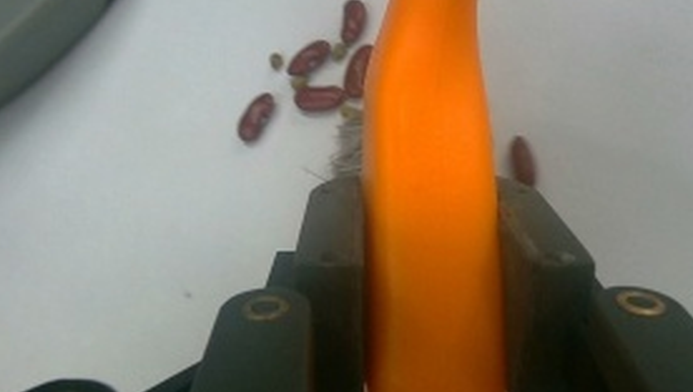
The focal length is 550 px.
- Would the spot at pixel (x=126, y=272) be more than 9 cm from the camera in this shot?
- yes
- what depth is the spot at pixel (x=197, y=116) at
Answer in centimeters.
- 19.4 cm
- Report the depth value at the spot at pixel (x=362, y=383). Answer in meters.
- 0.077 m
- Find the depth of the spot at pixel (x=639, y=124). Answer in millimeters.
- 143 mm
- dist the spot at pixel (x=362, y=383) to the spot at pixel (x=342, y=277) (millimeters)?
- 16 mm
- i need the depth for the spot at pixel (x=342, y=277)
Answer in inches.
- 2.9 in
